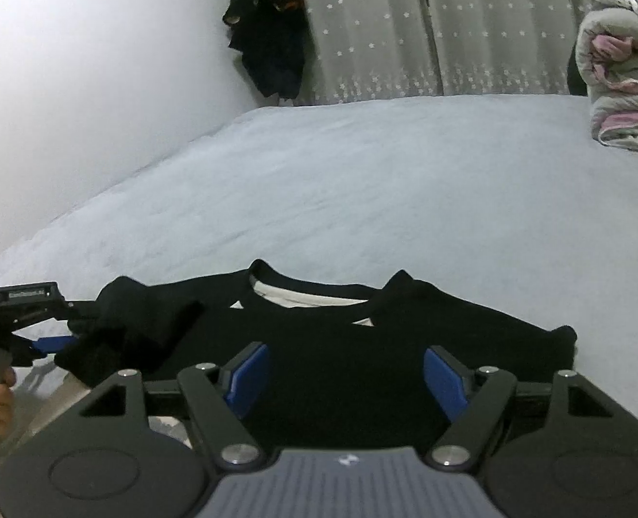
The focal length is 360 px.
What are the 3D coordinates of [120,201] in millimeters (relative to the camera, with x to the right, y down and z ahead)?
(-546, -158, 876)

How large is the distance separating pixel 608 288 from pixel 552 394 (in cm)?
22.2

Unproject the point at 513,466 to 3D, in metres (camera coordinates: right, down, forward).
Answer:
(0.032, 0.035, 0.047)

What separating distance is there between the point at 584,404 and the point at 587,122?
85.7 centimetres

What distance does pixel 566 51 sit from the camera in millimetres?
1411

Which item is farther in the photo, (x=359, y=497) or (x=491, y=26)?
(x=491, y=26)

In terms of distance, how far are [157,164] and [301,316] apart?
3.886 feet

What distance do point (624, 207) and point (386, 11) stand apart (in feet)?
7.114

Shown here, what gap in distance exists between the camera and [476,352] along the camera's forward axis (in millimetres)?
185

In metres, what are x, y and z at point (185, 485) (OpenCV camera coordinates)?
(-0.022, 0.036, 0.047)

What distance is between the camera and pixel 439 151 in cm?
58.3

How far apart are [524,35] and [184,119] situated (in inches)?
82.35

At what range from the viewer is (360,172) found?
22.33 inches

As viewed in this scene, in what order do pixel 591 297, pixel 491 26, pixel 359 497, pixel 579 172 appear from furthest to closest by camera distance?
pixel 491 26 → pixel 579 172 → pixel 591 297 → pixel 359 497

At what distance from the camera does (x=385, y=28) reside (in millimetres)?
1934

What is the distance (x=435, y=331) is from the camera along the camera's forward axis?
0.742 feet

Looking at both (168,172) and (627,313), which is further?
(168,172)

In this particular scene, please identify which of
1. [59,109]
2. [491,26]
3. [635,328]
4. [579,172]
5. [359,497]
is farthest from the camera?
[491,26]

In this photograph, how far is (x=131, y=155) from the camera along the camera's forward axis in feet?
5.838

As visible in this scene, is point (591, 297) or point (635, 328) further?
point (591, 297)

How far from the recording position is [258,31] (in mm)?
2035

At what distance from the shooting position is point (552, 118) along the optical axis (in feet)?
2.221

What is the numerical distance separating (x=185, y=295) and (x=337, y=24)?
2369mm
